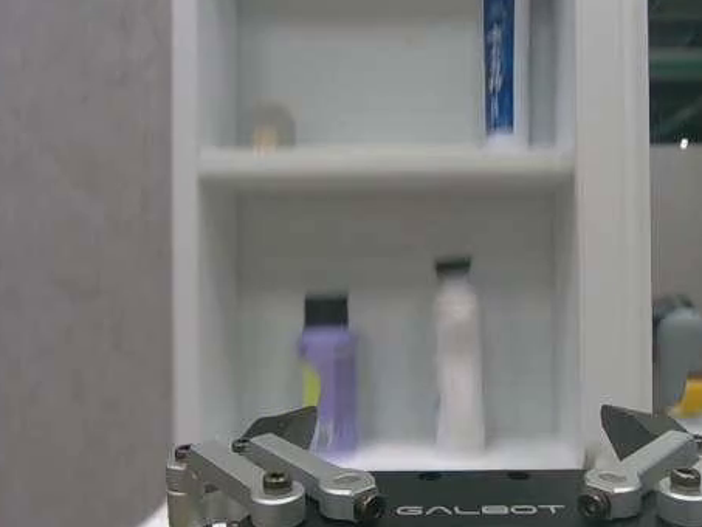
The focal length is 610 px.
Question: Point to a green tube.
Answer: I can't answer that: there isn't a green tube in the photo.

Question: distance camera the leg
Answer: I don't see any leg in this image.

Question: At which pixel can you see the purple bottle, and how far away, in centimeters?
Answer: (x=327, y=371), 45.3 centimetres

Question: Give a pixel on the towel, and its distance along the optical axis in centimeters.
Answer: I can't spot any towel.

